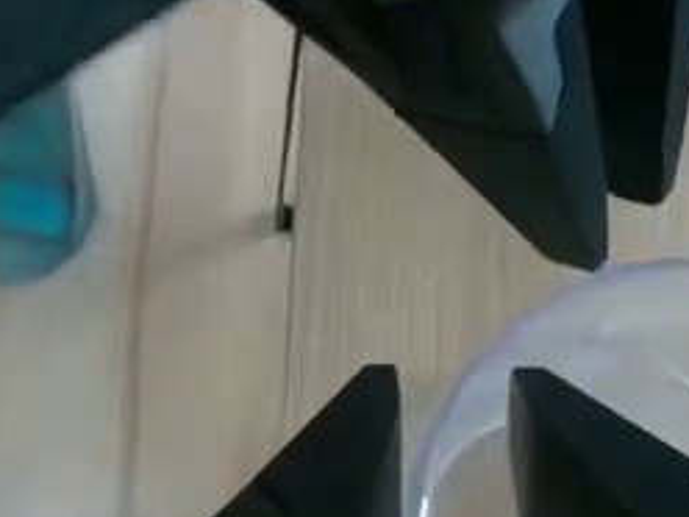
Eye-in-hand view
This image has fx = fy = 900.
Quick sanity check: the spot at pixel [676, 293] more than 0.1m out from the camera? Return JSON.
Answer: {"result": true}
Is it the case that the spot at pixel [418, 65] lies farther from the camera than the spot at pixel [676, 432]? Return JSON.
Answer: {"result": false}
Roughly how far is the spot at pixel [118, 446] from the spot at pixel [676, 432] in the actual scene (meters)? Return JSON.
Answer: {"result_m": 0.201}
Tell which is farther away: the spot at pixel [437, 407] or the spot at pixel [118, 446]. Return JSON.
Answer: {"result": "spot at pixel [118, 446]"}
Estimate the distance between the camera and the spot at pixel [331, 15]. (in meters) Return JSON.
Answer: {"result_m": 0.119}
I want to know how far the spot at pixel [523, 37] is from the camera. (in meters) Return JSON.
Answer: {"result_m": 0.102}
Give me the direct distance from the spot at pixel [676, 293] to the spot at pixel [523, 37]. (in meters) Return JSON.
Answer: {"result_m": 0.118}
